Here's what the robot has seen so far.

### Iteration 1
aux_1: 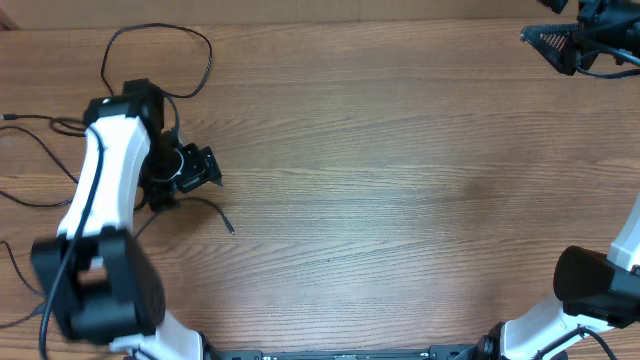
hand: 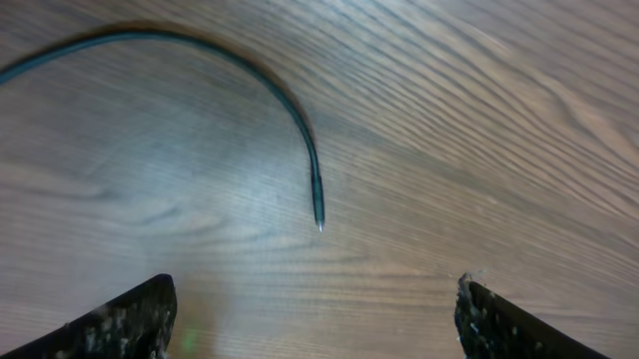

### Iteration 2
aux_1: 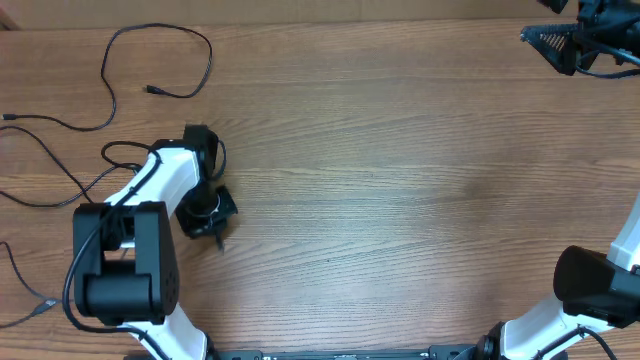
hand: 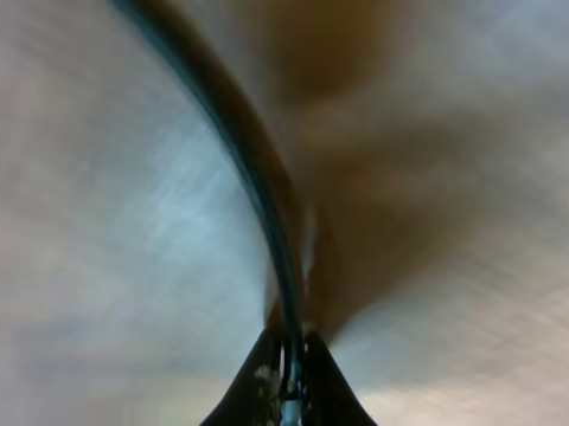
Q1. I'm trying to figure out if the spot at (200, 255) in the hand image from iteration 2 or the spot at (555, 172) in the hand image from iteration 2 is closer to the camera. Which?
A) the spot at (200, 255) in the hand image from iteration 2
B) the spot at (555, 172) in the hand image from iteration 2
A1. B)

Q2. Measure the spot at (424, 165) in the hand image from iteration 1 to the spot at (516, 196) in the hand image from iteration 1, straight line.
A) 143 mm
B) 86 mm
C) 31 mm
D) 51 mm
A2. B)

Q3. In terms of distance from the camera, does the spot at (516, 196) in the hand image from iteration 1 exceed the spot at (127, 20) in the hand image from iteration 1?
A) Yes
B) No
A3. A)

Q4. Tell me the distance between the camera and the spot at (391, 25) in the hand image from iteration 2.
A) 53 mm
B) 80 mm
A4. A)

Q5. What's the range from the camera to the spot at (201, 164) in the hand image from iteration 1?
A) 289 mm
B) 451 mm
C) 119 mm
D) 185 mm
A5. D)

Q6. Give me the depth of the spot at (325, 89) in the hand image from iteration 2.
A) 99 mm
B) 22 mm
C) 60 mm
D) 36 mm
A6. C)

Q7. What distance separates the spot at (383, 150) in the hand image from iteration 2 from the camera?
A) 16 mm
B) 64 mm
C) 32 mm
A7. B)

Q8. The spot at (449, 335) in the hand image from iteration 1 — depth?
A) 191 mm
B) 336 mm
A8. B)

